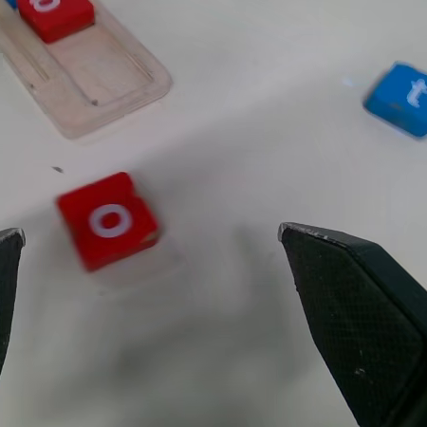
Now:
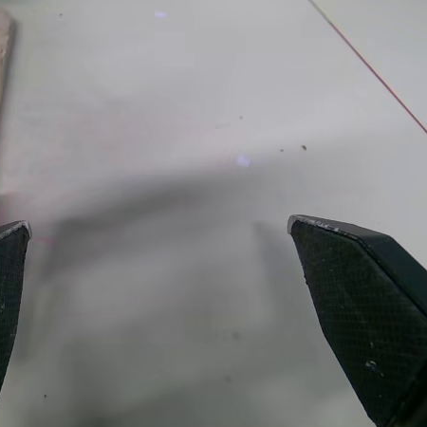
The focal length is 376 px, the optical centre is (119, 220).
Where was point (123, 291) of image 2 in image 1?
[180, 60]
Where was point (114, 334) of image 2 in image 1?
[182, 78]
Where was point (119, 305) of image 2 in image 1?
[180, 66]
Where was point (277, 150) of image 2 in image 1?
out of view
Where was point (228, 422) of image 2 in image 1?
[254, 96]
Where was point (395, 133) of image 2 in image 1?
out of view
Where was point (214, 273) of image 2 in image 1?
[227, 42]
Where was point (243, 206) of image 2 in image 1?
[234, 9]
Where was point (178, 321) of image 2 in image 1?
[215, 66]
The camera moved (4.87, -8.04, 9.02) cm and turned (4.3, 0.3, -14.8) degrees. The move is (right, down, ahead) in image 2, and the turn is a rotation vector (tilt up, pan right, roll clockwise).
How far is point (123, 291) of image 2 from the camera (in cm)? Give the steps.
Same point in image 1: (180, 60)
Lens distortion: small
Corrected for the turn = (180, 60) rotated by (-4.3, -0.3, 14.8) degrees = (211, 112)
Disparity in y = 112 - 291 = -179 px
Pixels from centre = 112 - 220 = -108 px
Depth = (focal length * move down - pixels from centre * move ahead) / disparity = (376 * (-8.04) - (-108) * 9.02) / (-179) = (-3023.04 - (-974.16)) / (-179) = -2048.88 / (-179) = 11.4 cm
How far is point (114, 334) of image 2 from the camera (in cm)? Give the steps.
Same point in image 1: (182, 78)
Lens distortion: small
Corrected for the turn = (182, 78) rotated by (-4.3, -0.3, 14.8) degrees = (208, 129)
Disparity in y = 129 - 334 = -205 px
Pixels from centre = 129 - 220 = -91 px
Depth = (focal length * move down - pixels from centre * move ahead) / disparity = (376 * (-8.04) - (-91) * 9.02) / (-205) = (-3023.04 - (-820.82)) / (-205) = -2202.22 / (-205) = 10.7 cm
